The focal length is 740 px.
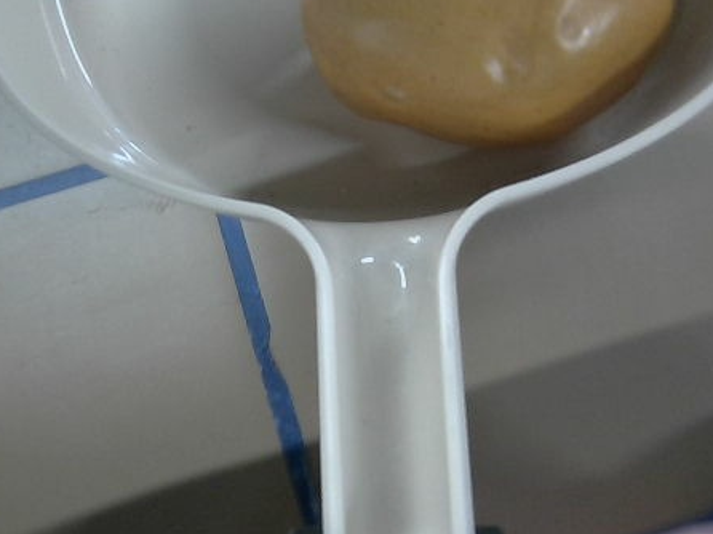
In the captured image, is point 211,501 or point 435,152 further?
point 211,501

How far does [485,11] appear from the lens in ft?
0.672

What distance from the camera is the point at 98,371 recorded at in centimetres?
35.0

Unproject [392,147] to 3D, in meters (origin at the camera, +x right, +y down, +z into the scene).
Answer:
(0.011, -0.036, 0.226)

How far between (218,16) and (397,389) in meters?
0.142

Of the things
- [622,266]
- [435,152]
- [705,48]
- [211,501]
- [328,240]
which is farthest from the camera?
[622,266]

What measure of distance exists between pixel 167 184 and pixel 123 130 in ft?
0.176

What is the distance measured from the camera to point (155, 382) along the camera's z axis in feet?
1.139

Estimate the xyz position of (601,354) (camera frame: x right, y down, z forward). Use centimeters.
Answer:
(11.2, 4.0, 34.2)

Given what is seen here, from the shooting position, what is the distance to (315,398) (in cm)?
34.1

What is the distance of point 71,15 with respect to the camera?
224mm

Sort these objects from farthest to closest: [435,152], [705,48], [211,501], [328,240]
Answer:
[211,501]
[435,152]
[705,48]
[328,240]

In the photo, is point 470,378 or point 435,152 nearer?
point 435,152

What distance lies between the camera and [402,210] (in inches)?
8.69

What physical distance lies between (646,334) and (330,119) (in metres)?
0.196

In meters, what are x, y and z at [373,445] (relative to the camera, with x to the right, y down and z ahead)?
(0.003, 0.036, 0.147)

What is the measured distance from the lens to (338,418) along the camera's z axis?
14.6cm

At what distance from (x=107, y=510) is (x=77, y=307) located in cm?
9.9

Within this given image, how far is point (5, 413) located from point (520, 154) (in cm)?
27.0

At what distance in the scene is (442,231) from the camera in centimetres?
15.8

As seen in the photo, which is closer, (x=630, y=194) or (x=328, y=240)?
(x=328, y=240)

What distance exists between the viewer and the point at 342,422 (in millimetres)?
146

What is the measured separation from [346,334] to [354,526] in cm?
3.8
